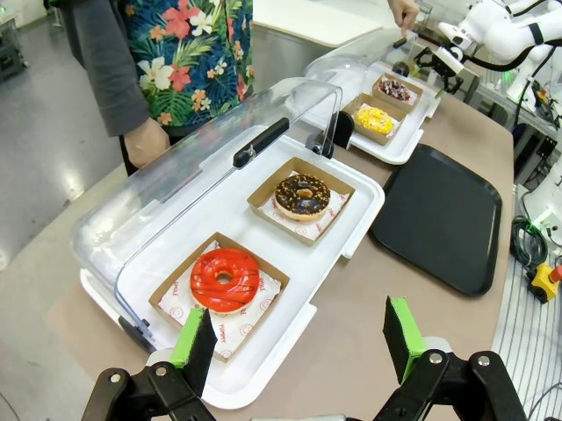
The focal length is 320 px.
[request] Compute the depth of pixel (327, 108) in camera coordinates. Use inches.
[reply] 20.1 inches.
[request] How far away from the viewer does pixel (45, 385) sit? Use inches.
[reply] 35.7 inches.
[request] Which is more close to camera, pixel (516, 291) or pixel (550, 104)?
[reply] Pixel (516, 291).
